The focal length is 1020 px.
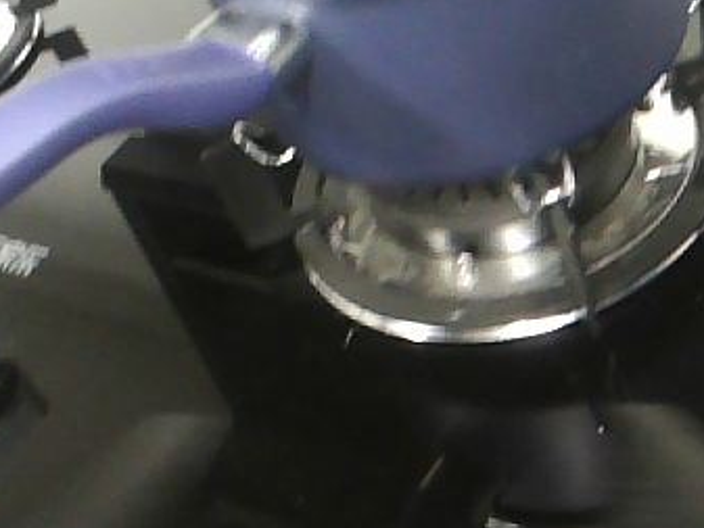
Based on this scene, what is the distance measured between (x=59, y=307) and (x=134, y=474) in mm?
368

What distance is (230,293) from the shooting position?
1.376ft

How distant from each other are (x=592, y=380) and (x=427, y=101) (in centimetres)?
10.8

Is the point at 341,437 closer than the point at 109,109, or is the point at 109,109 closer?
the point at 109,109

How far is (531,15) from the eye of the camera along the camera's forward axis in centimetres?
26.7

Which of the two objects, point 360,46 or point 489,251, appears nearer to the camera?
point 360,46

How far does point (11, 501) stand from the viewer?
1.246ft

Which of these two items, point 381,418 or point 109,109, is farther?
point 381,418

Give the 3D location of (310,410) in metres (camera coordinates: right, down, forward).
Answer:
(-0.014, 0.050, 0.360)

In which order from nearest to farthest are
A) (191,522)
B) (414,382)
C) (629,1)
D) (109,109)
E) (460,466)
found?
(191,522)
(109,109)
(629,1)
(460,466)
(414,382)

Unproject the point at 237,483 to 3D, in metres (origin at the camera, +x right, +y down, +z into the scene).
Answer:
(-0.038, 0.073, 0.349)

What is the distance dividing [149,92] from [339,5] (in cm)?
5.4

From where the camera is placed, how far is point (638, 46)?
29.2cm

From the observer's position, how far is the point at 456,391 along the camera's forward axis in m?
0.342

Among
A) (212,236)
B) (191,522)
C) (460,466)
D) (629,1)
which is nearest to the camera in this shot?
(191,522)

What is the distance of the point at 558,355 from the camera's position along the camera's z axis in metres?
0.337

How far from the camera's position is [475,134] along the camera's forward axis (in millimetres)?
293

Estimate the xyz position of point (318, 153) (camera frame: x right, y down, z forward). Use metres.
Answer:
(-0.011, -0.035, 0.321)

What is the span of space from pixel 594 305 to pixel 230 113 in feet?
0.448

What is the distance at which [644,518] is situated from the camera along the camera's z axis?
10.7 centimetres

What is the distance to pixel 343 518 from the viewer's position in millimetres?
323

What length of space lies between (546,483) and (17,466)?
19.8 centimetres

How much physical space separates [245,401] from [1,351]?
12.9 cm
